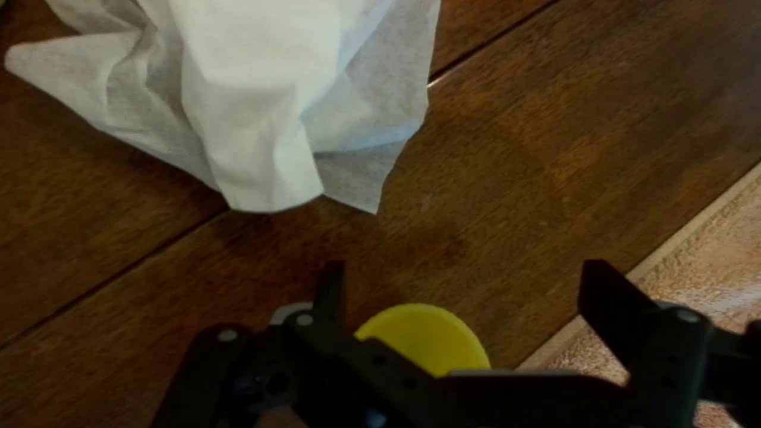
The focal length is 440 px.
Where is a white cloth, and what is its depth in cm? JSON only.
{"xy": [263, 91], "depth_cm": 10.9}
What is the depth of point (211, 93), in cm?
10.8
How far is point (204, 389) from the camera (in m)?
0.09
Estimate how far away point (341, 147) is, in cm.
16.0
